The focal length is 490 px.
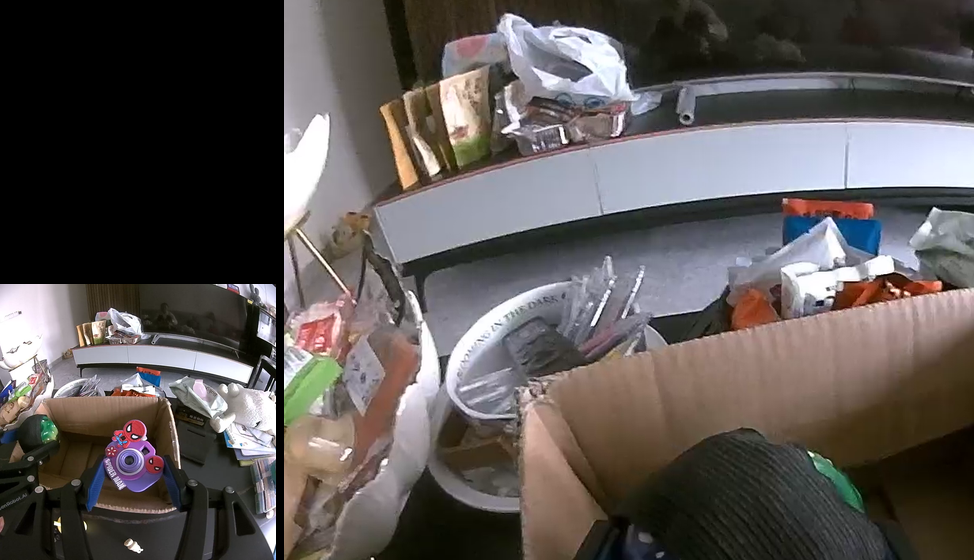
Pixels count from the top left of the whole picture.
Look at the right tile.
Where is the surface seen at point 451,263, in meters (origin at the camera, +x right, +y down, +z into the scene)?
(-0.527, -0.072, 1.394)

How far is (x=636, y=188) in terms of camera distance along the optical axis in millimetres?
1256

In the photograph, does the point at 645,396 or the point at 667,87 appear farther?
the point at 667,87

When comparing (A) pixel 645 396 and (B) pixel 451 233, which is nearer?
(A) pixel 645 396

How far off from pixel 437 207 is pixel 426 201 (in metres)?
0.035

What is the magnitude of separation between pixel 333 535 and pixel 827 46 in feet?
5.091

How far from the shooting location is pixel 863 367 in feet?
0.581

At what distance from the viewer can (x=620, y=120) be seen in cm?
118.9

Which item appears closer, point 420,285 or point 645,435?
point 645,435

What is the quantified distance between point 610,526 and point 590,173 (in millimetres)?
1186

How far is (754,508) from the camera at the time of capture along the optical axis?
8.1 centimetres

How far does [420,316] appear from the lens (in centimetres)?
32.5

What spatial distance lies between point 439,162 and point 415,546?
48.32 inches

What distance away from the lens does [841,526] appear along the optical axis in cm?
7.8

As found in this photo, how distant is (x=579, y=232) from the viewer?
1339 mm

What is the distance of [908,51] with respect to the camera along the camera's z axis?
1.248 m

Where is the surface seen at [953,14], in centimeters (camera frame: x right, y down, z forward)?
(91.8, -94.0, 115.1)
